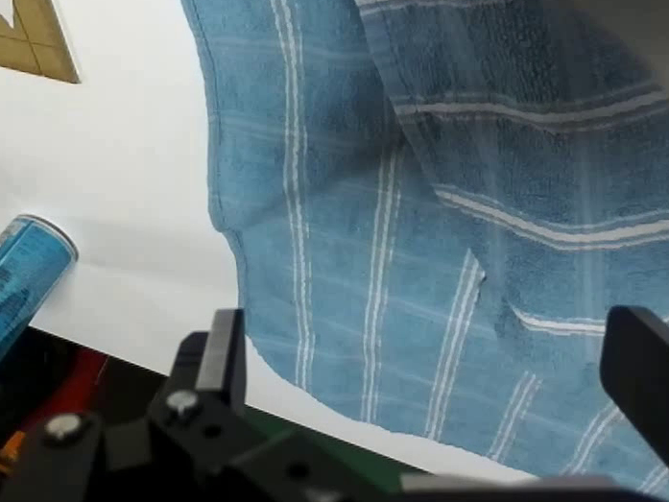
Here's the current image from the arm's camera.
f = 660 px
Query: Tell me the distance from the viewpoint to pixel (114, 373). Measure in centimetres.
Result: Pixel (114, 373) has a depth from the camera of 112.2 centimetres.
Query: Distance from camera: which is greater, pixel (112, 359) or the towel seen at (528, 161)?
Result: Comparing pixel (112, 359) with the towel seen at (528, 161), the object at greater depth is pixel (112, 359).
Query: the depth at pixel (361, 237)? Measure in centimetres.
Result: The z-distance from the camera to pixel (361, 237) is 42.4 centimetres.
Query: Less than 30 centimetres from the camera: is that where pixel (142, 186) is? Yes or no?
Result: No
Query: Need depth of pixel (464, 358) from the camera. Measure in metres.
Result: In this image, the depth of pixel (464, 358) is roughly 0.477 metres.
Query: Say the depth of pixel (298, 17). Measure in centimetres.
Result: In this image, the depth of pixel (298, 17) is roughly 31.6 centimetres.
